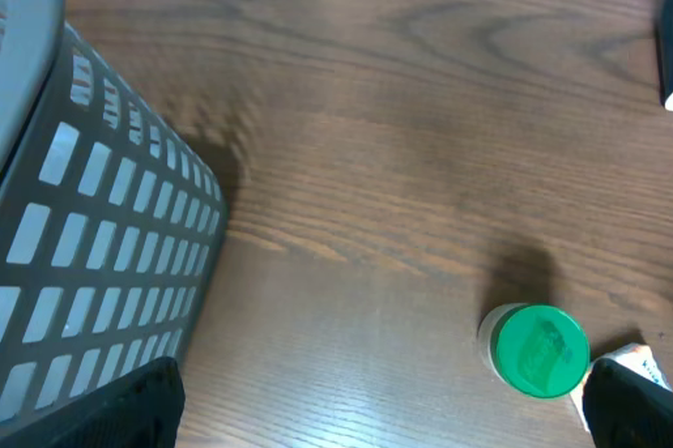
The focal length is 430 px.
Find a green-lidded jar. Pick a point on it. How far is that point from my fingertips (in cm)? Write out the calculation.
Where the fingertips would meet: pixel (375, 383), depth ≈ 9.5 cm
Green-lidded jar: pixel (535, 350), depth ≈ 30.1 cm
Ahead = object depth − fingertip depth = 30.1 − 9.5 = 20.6 cm
Right of the fingertips ≈ 11.2 cm
Down from the fingertips ≈ 5.0 cm
Distance = √(ahead² + right² + down²) = √(20.6² + 11.2² + 5.0²) = 24.0 cm
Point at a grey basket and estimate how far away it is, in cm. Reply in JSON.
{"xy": [93, 213], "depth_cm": 20.7}
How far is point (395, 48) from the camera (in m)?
0.434
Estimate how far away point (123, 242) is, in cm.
23.9
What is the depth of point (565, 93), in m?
0.415
